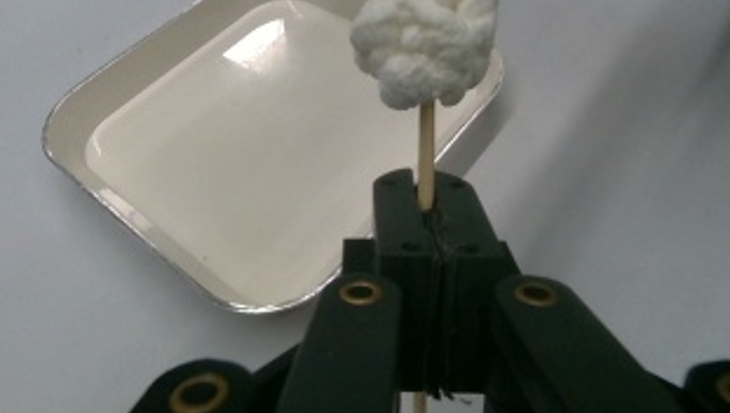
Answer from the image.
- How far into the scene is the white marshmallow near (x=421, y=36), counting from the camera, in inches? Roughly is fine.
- Approx. 3 in
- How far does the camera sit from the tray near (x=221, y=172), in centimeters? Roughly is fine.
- Approx. 20 cm
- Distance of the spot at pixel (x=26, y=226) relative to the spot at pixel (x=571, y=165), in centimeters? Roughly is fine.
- Approx. 21 cm
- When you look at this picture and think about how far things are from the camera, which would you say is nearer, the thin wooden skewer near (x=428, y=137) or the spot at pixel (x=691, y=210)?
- The thin wooden skewer near (x=428, y=137)
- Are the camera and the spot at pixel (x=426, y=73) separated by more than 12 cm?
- No
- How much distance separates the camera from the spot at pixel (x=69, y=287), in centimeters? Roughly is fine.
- Approx. 18 cm
